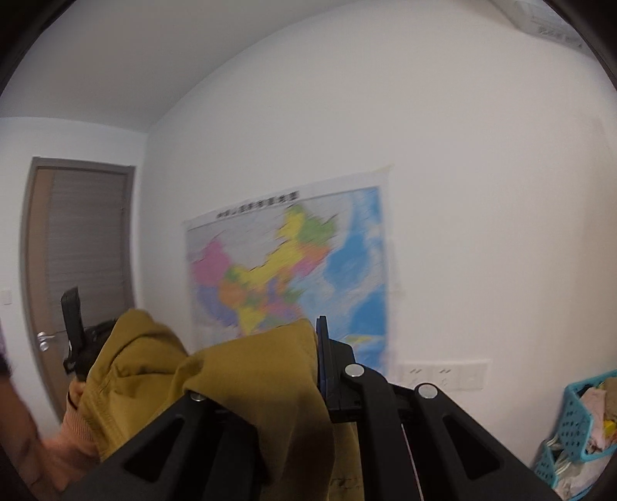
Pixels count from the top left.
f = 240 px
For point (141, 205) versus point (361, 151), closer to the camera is point (361, 151).
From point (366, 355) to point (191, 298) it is 78.8 cm.
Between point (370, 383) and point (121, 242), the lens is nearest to point (370, 383).
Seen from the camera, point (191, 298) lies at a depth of 97.5 cm.
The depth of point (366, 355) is 58.8 cm.
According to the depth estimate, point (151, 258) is 117.7 cm from the camera.
